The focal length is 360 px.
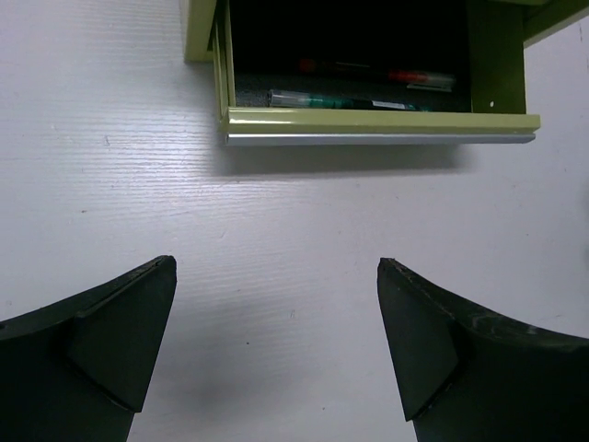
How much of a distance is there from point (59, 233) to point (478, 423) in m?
0.262

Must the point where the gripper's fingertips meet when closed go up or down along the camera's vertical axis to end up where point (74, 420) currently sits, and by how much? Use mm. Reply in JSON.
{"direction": "down", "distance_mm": 28}

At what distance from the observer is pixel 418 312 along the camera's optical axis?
102mm

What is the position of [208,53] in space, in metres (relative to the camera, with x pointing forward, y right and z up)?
(0.264, -0.058, 0.125)

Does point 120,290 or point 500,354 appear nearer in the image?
point 500,354

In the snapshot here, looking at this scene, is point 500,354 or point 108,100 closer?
point 500,354

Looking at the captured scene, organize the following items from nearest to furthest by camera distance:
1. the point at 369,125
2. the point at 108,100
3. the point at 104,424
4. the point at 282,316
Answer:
the point at 104,424
the point at 369,125
the point at 108,100
the point at 282,316

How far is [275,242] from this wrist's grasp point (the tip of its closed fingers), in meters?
0.142

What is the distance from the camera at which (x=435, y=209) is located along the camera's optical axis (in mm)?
339

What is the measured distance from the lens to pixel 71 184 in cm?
24.8

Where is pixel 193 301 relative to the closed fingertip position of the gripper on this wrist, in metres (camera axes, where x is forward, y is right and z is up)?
(0.121, -0.065, -0.041)

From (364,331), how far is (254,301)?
10.3 cm

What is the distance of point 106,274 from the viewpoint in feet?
0.831

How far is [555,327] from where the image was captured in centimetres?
38.3

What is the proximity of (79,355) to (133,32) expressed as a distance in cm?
25.6

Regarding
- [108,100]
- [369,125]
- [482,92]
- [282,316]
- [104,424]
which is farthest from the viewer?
[482,92]

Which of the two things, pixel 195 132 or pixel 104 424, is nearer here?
pixel 104 424

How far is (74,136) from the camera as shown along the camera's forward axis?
249mm

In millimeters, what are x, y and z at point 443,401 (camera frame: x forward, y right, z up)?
(86, 37, -43)

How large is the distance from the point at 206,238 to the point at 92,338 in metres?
0.188

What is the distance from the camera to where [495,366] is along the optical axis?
6.4 centimetres

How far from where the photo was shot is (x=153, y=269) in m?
0.126

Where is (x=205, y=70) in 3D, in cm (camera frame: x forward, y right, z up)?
(27.7, -6.3, 11.9)

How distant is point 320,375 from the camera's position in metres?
0.300

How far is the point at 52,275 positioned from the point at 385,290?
0.734ft

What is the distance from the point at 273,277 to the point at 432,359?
20.4 cm

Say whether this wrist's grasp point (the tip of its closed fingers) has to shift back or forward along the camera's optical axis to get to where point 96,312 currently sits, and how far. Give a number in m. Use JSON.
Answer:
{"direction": "back", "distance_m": 0.060}
